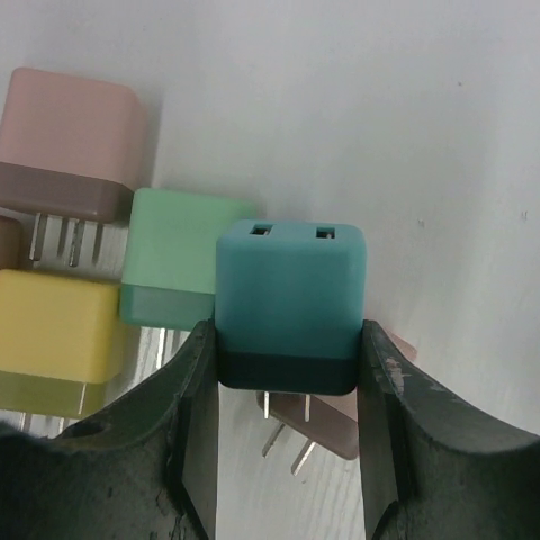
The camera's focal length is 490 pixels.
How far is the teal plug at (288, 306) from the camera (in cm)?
13.2
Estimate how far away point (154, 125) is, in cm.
18.1
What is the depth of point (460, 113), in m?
0.193
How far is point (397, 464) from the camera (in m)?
0.080
